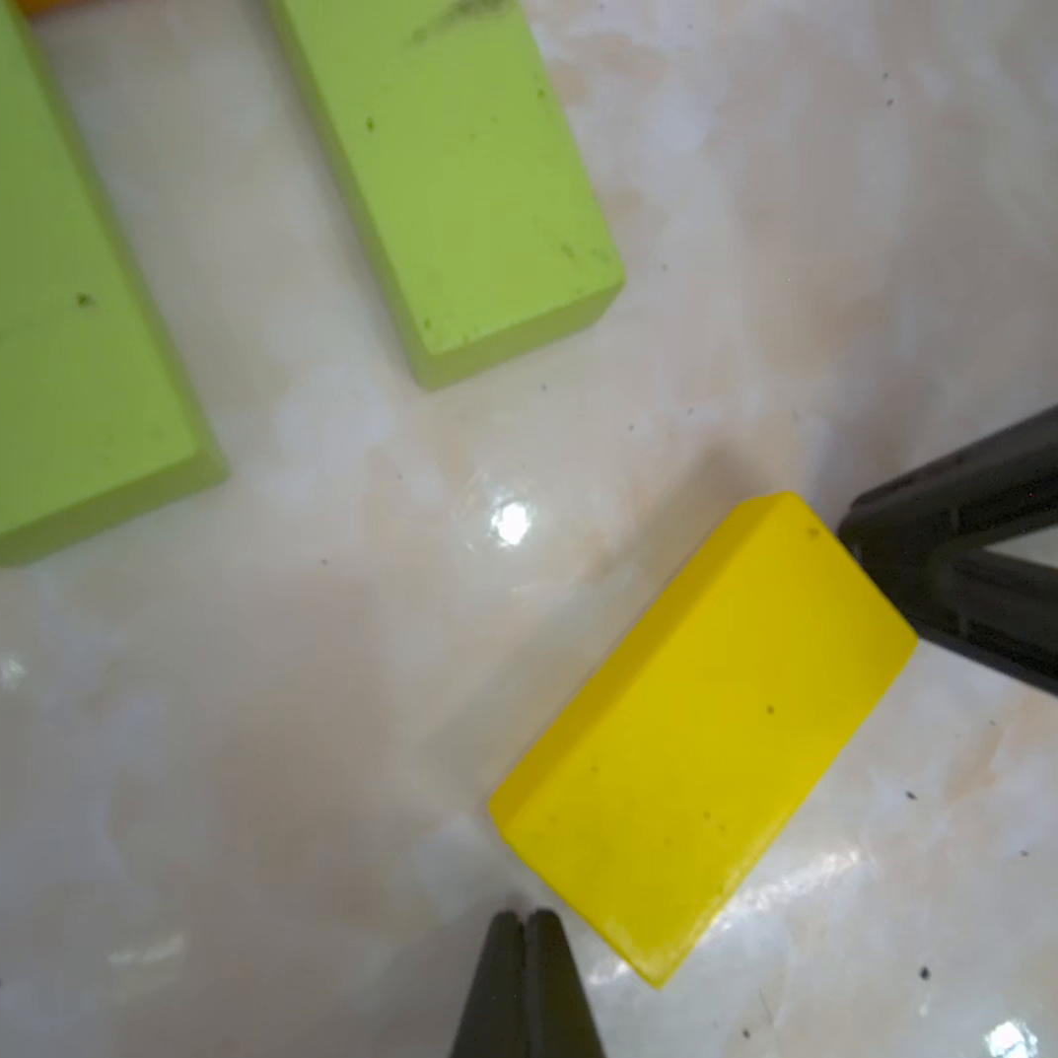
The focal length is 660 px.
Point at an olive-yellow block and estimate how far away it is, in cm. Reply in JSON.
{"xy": [429, 92], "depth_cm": 8.5}
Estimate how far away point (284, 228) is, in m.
0.094
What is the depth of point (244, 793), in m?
0.091
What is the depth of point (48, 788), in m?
0.087
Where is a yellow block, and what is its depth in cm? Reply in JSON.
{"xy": [678, 761], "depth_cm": 8.9}
